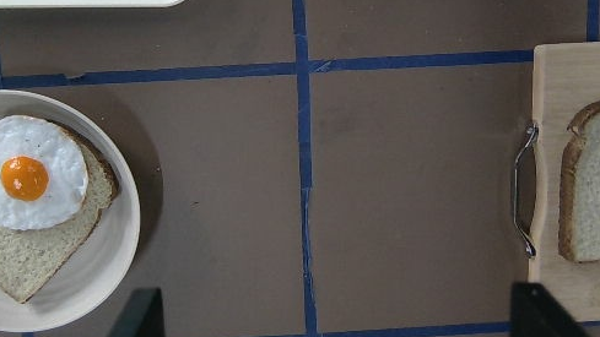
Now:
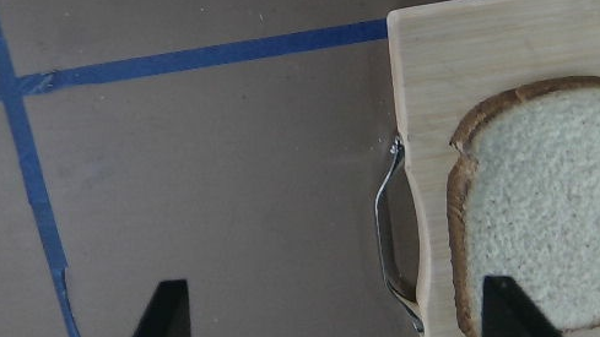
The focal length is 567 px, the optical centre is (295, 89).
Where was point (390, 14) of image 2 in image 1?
[537, 46]
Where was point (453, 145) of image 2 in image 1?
[570, 129]
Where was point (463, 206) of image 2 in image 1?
[574, 166]
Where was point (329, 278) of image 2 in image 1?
[476, 214]
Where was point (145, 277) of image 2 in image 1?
[358, 200]
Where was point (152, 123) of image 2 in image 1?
[384, 98]
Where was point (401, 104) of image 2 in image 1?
[541, 100]
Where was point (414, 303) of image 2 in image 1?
[529, 235]
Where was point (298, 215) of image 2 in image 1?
[463, 168]
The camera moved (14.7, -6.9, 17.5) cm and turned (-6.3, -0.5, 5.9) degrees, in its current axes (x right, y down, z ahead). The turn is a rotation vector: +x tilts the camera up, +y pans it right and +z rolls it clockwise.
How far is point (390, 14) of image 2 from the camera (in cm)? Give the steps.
In image 1: (537, 46)
Lens distortion: small
Without the rotation = (537, 46) rotated by (6.3, 0.5, -5.9) degrees = (538, -43)
Shift in x = 538 - 390 = 148 px
Pixels from centre = 538 - 295 = 243 px
Depth = (focal length * move right - pixels from centre * move ahead) / shift = (567 * 14.7 - 243 * 17.5) / 148 = (8334.9 - 4252.5) / 148 = 4082.4 / 148 = 27.6 cm
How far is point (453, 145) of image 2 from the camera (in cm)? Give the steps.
In image 1: (570, 129)
Lens distortion: small
Without the rotation = (570, 129) rotated by (6.3, 0.5, -5.9) degrees = (576, 38)
Shift in x = 576 - 453 = 123 px
Pixels from centre = 576 - 295 = 281 px
Depth = (focal length * move right - pixels from centre * move ahead) / shift = (567 * 14.7 - 281 * 17.5) / 123 = (8334.9 - 4917.5) / 123 = 3417.4 / 123 = 27.8 cm
